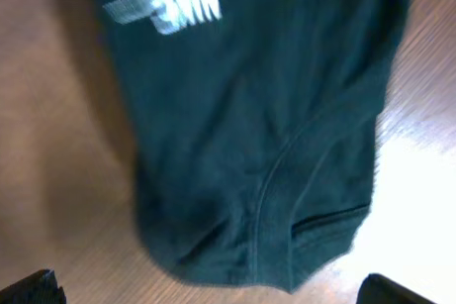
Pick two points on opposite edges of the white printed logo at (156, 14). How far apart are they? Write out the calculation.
Physical size ≈ 4.8 cm
Edge pixels: (110, 14), (221, 14)
Apparent size = 221 − 110 = 111 px
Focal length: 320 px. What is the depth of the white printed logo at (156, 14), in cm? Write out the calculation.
Distance from the camera = focal length × physical size ÷ apparent size = 320 × 4.8 ÷ 111 = 13.8 cm
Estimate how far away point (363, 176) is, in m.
0.165
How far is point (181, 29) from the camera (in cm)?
14.2
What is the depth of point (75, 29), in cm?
13.6
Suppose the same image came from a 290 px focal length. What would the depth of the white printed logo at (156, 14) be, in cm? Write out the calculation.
Distance from the camera = focal length × physical size ÷ apparent size = 290 × 4.8 ÷ 111 = 12.5 cm
